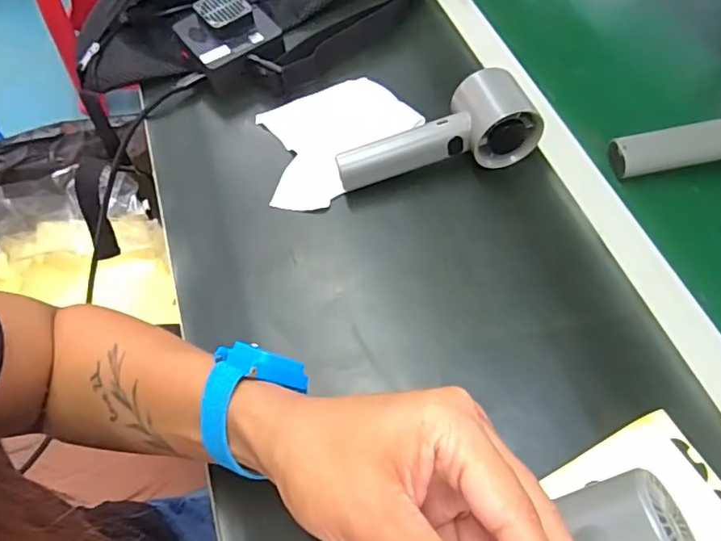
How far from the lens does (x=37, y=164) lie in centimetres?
82.5

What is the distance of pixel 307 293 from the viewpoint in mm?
402

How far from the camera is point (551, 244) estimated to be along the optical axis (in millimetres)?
394

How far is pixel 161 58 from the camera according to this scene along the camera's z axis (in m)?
0.521

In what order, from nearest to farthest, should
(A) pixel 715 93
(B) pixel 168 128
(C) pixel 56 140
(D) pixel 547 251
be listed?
(D) pixel 547 251 → (B) pixel 168 128 → (A) pixel 715 93 → (C) pixel 56 140

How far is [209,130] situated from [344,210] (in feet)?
0.531

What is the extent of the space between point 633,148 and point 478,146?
120mm

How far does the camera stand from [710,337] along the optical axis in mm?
351

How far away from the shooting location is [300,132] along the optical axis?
466mm

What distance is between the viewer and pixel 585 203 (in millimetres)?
406

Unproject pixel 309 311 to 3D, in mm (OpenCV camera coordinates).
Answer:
(-36, 29, 396)

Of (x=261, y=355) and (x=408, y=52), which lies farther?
(x=408, y=52)

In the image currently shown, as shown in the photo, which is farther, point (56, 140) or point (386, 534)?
point (56, 140)

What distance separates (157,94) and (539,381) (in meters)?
0.416

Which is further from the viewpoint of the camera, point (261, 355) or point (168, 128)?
point (168, 128)

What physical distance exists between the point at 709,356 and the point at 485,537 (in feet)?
0.789

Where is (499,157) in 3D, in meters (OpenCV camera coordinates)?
(0.112, -0.091, 0.432)

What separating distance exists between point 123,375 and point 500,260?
255 millimetres

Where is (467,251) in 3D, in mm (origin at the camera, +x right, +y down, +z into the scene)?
(79, -14, 399)

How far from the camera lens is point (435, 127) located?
0.413m

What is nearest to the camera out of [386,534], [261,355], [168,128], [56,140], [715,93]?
[386,534]

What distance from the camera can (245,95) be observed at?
0.503 meters

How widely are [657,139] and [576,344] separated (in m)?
0.186
